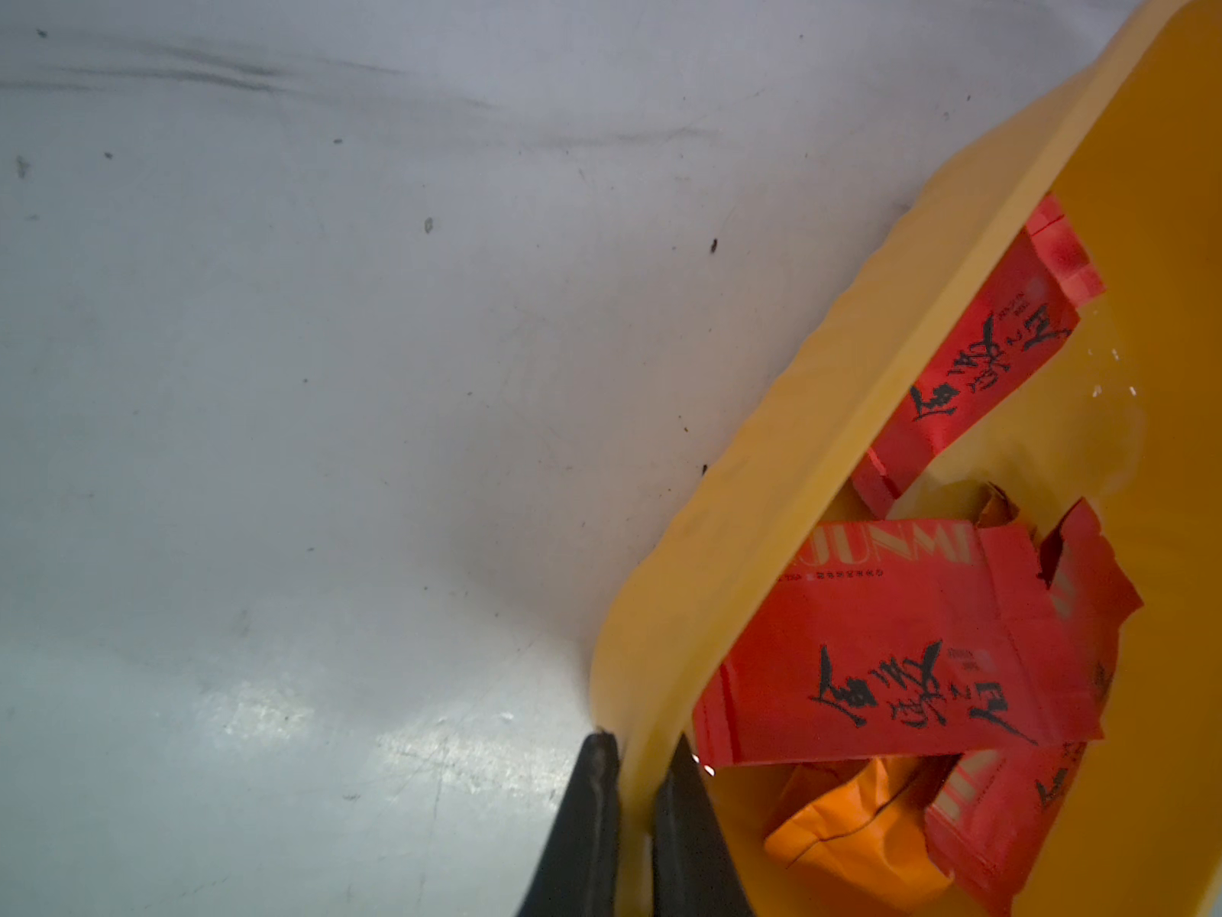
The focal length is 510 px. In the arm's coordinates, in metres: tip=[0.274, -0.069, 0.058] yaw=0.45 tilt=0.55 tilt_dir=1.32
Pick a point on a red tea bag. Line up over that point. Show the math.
Red tea bag: pixel (1018, 319)
Spot straight below the gripper: (547, 652)
Gap right in the picture: about 0.108 m
Gap up in the picture: about 0.079 m
Picture right, in the arm's axes = (cos(yaw), sin(yaw)) = (cos(0.45), sin(0.45)) = (0.900, 0.435)
Picture up, in the arm's axes = (-sin(yaw), cos(yaw)) = (-0.435, 0.900)
Move = gap right * picture right + gap up * picture up = 0.108 * (0.900, 0.435) + 0.079 * (-0.435, 0.900) = (0.063, 0.118) m
New position = tip + move = (0.274, -0.069) + (0.063, 0.118) = (0.337, 0.049) m
Length of the move = sqrt(0.063^2 + 0.118^2) = 0.134 m
Lined up already (within 0.02 m)? 0.134 >= 0.02, so no
